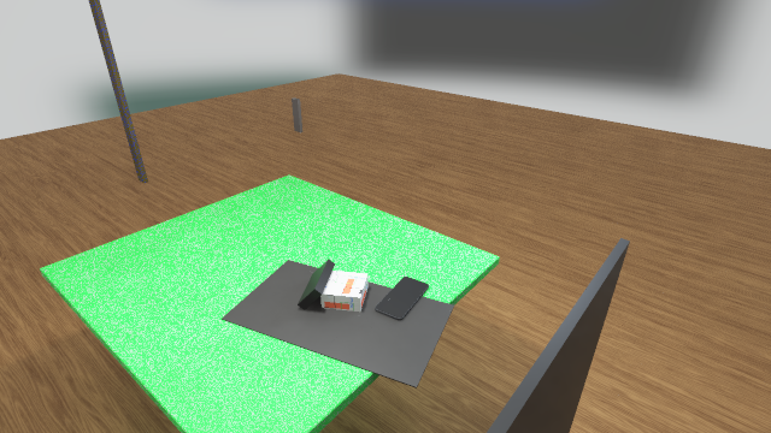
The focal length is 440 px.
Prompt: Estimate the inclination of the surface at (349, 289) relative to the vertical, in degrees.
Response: Roughly 90°.

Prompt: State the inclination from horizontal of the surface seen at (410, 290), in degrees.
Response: Roughly 0°.

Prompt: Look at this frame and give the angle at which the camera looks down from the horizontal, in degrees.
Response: Roughly 28°.

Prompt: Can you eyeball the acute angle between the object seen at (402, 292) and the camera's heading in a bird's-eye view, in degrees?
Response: Roughly 30°.

